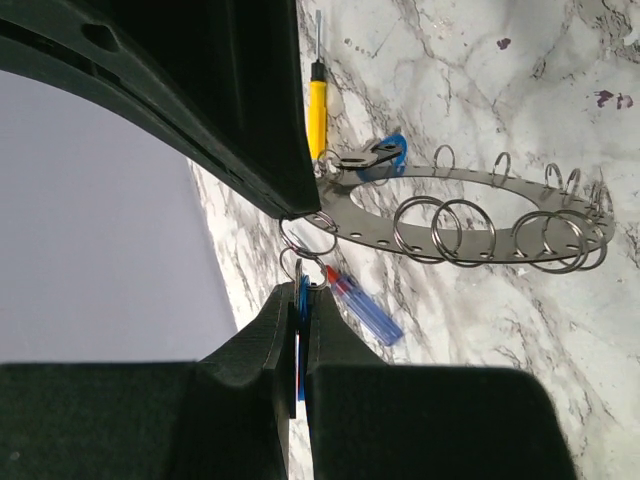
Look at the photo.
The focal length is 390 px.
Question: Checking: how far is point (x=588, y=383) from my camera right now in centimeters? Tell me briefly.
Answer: 29.1 cm from the camera.

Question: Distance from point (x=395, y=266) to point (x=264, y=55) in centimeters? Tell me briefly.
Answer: Close to 30.3 cm.

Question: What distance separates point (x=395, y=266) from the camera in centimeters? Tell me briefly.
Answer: It's about 40.5 cm away.

